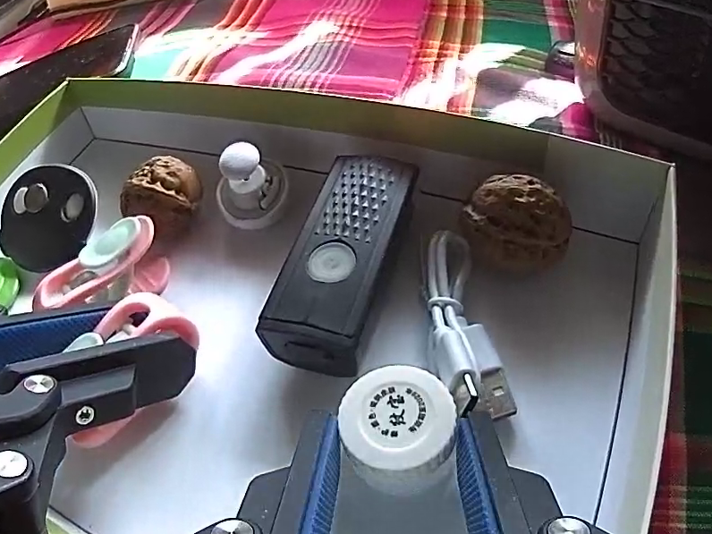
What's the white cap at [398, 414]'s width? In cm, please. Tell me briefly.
The white cap at [398, 414]: about 2.5 centimetres.

